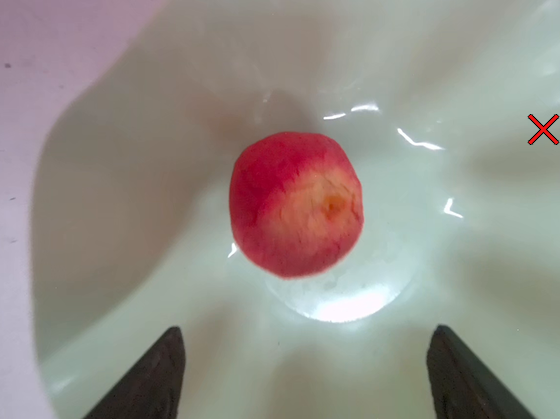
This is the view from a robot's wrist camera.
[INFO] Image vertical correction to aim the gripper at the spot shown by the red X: Up.
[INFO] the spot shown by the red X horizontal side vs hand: Right.
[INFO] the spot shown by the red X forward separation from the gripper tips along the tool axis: 6.2 centimetres.
